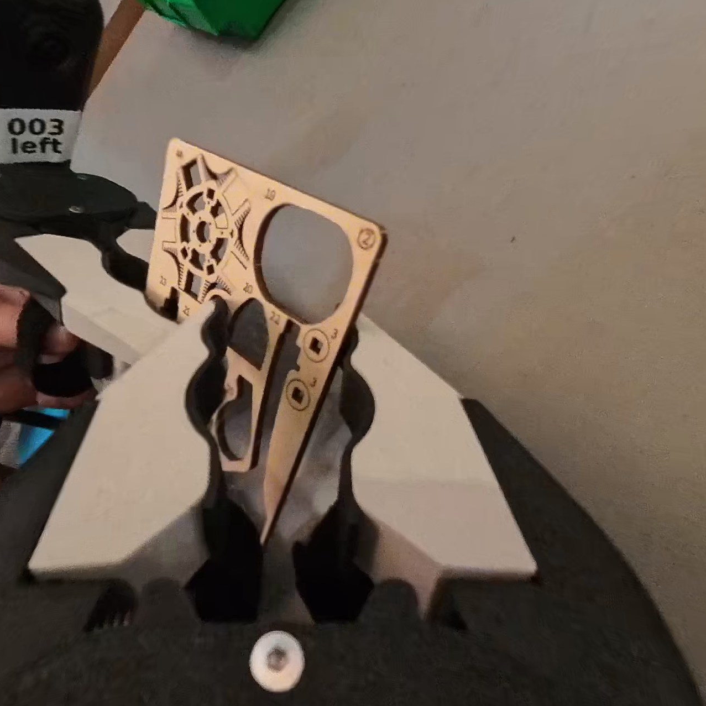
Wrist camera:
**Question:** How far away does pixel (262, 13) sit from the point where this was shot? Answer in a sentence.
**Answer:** The depth at pixel (262, 13) is 32.0 cm.

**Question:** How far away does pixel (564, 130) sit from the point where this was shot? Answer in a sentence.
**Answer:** The depth at pixel (564, 130) is 18.1 cm.

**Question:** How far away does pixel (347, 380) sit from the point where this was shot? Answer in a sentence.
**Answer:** The depth at pixel (347, 380) is 10.6 cm.

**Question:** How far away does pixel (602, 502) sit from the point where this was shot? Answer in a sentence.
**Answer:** The depth at pixel (602, 502) is 13.7 cm.

